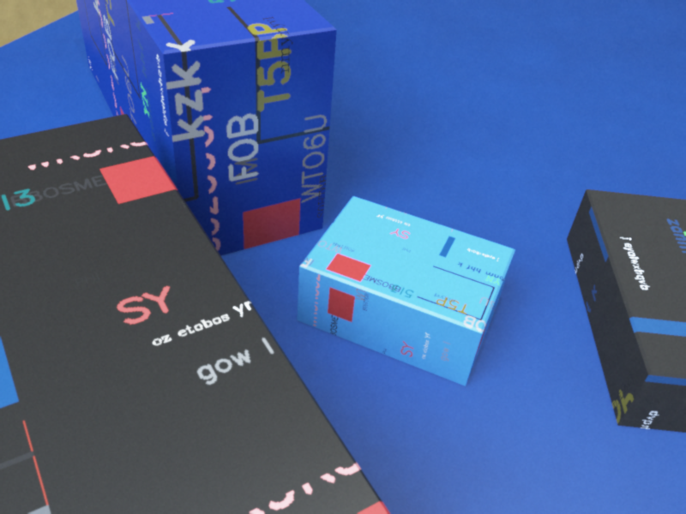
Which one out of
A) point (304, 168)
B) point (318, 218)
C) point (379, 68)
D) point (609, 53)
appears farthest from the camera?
point (609, 53)

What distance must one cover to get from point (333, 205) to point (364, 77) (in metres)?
0.13

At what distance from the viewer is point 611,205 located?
0.27 m

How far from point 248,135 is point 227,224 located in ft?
0.13

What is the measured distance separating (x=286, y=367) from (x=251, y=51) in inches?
4.47

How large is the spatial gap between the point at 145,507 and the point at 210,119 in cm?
13.8

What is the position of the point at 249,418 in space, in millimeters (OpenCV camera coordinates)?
(-20, 35, 143)

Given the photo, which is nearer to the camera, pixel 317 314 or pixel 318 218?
pixel 317 314

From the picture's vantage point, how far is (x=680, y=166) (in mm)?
347

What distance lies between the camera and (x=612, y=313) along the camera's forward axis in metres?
0.23

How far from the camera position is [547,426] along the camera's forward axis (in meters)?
0.22

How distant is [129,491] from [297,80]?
0.496 ft

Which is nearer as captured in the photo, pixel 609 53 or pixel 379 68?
pixel 379 68

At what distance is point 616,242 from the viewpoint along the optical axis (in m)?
0.25

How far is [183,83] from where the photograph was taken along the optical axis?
21.4 centimetres

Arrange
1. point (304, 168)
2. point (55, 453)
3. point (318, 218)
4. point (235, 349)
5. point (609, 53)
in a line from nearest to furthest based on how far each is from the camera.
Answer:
point (55, 453)
point (235, 349)
point (304, 168)
point (318, 218)
point (609, 53)

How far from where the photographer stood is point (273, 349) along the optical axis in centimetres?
15.8

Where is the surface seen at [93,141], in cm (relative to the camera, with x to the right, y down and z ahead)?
(-8.1, -3.7, 21.7)

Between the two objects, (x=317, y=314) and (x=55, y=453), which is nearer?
(x=55, y=453)

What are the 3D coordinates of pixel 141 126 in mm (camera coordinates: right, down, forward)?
(-83, -54, 274)

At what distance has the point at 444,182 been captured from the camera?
32.0 centimetres

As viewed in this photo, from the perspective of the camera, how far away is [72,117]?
13.29 inches

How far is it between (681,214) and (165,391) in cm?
21.6
